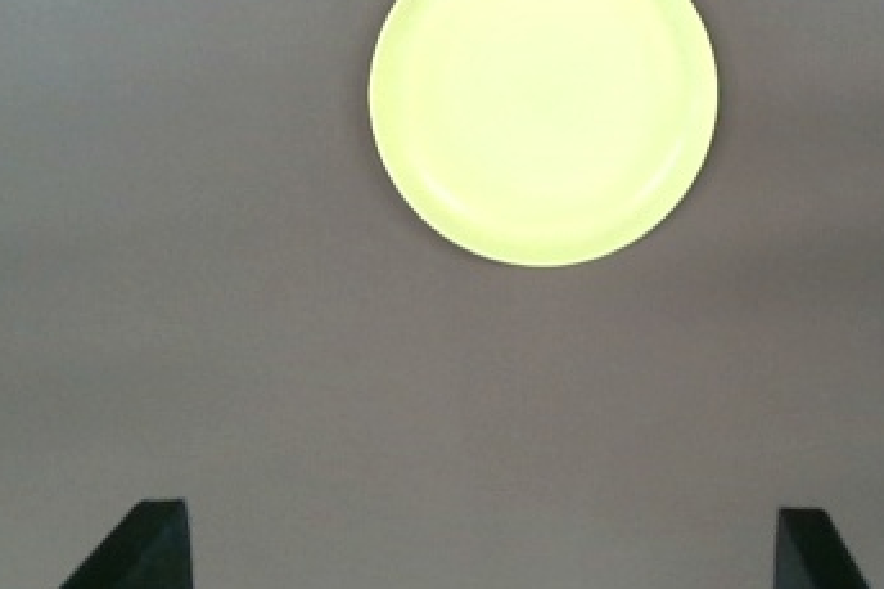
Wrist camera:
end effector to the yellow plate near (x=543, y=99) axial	38.2cm
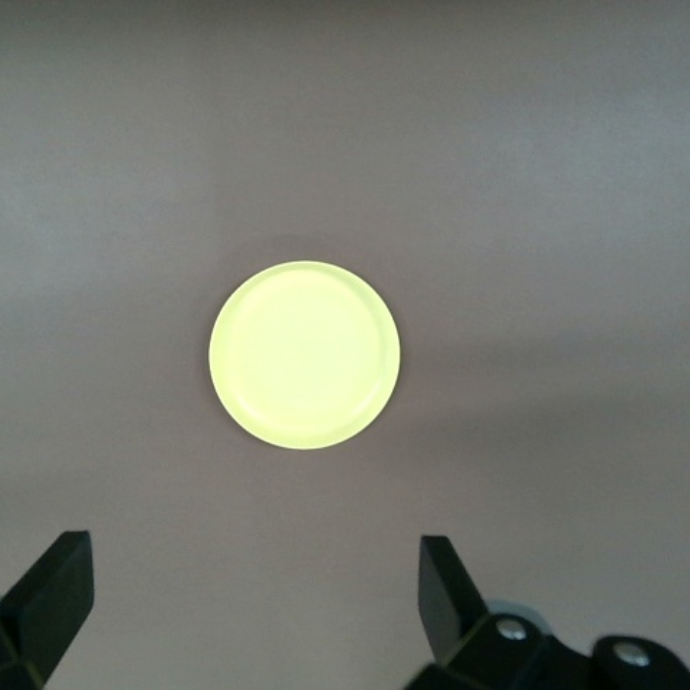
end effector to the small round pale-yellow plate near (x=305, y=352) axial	38.8cm
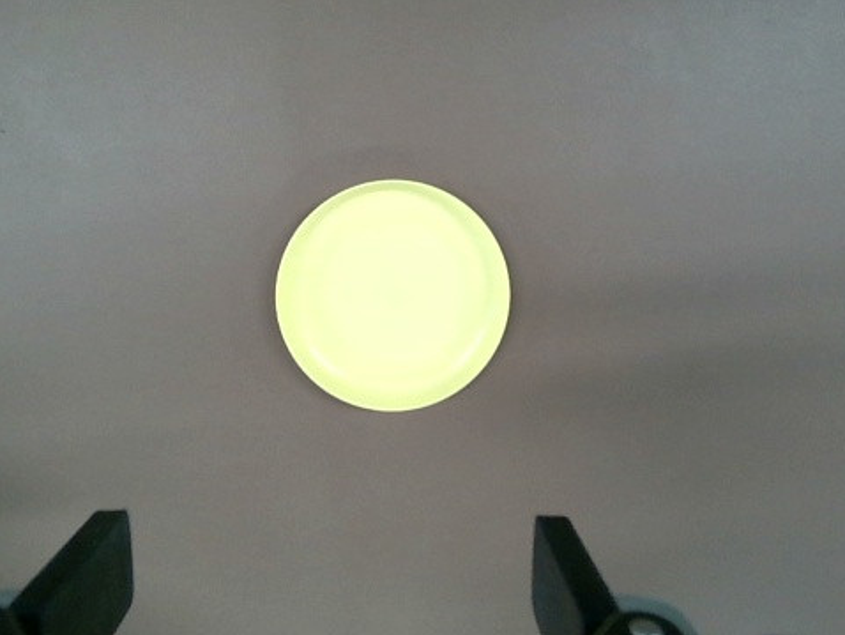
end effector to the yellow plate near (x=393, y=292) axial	38.8cm
